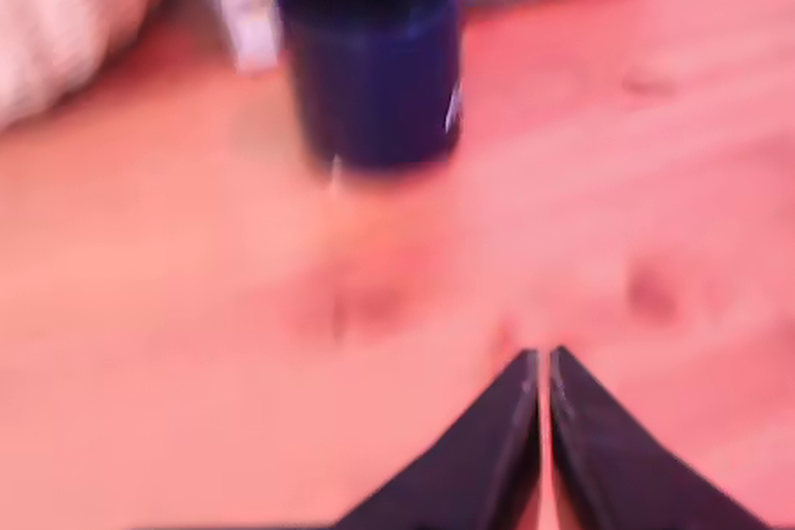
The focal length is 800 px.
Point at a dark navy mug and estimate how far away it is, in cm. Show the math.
Location: (356, 80)
Edge pixels: (287, 53), (458, 50)
Span in the image = sqrt((458 - 287)^2 + (53 - 50)^2) = 171 px
Real span ≈ 7.1 cm
Depth = focal length * real span / span in the image = 800 * 7.1 / 171 = 33.2 cm
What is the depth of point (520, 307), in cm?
34.0
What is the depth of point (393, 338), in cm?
32.7
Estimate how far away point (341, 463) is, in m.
0.290
